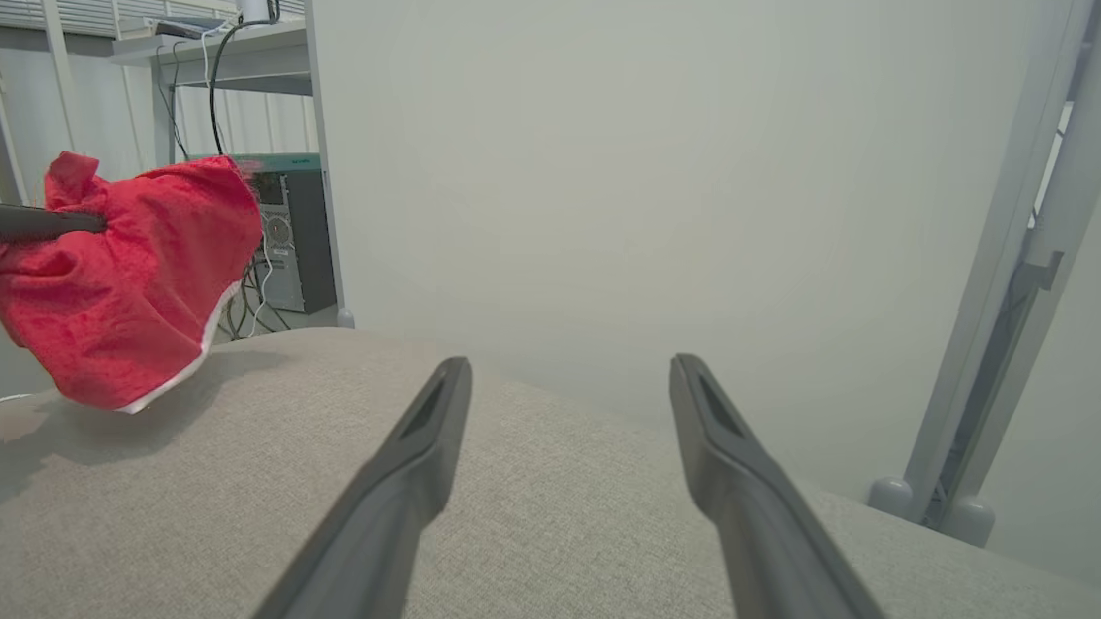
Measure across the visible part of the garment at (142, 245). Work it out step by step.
Physical size ≈ 17.9 cm
Endpoints: (36, 355), (229, 158)
Apparent size = √((229 - 36)² + (355 - 158)²) = 276 px
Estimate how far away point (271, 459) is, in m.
0.30
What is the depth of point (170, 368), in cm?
31.1
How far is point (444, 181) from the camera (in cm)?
75.9
